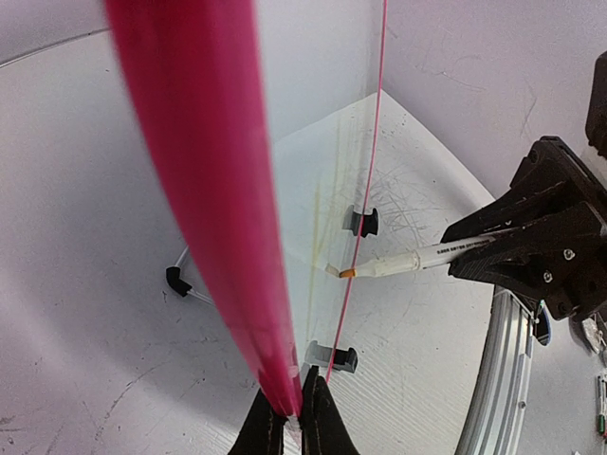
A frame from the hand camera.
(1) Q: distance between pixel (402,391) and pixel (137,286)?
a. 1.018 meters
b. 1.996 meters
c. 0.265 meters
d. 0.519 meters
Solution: c
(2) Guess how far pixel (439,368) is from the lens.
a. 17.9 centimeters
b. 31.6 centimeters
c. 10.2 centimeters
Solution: b
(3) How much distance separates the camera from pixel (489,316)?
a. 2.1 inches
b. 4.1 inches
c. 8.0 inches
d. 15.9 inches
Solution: d
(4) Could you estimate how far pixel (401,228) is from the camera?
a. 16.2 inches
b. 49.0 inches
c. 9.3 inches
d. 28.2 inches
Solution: a
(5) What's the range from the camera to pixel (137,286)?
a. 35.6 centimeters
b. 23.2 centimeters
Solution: b
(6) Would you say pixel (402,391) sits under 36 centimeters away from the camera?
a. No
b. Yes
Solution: b
